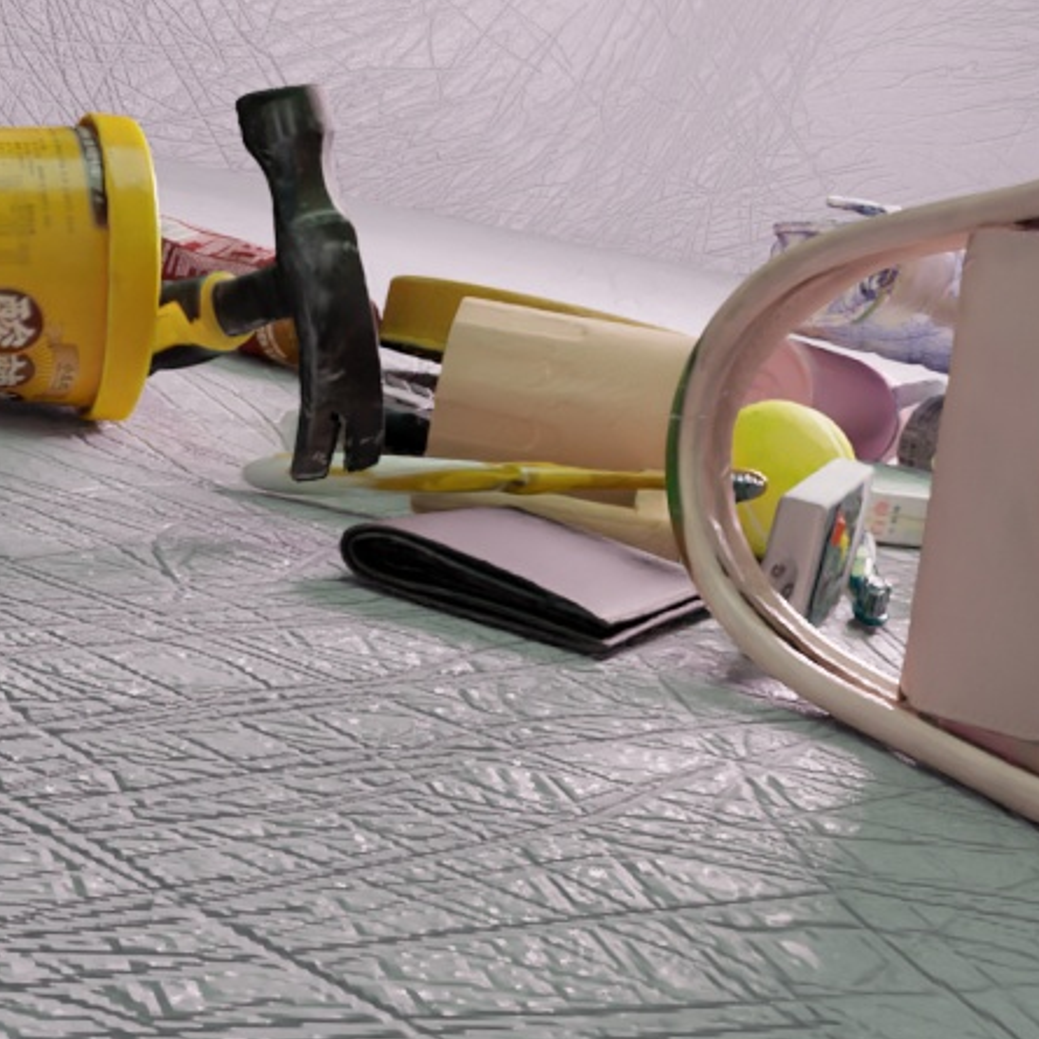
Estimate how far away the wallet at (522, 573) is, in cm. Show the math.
Opposite edges: (351, 525), (681, 624)
Actual size ~ 11.5 cm
Size in pixels = sqrt((681 - 351)**2 + (624 - 525)**2) = 345 px
Focal length ~ 2140 px
Distance = focal length * actual size / size in pixels = 2140 * 11.5 / 345 = 71.3 cm
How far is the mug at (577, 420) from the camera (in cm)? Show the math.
Opposite edges: (431, 415), (666, 456)
Actual size ~ 9.4 cm
Size in pixels = sqrt((666 - 431)**2 + (456 - 415)**2) = 239 px
Distance = focal length * actual size / size in pixels = 2140 * 9.4 / 239 = 84.2 cm
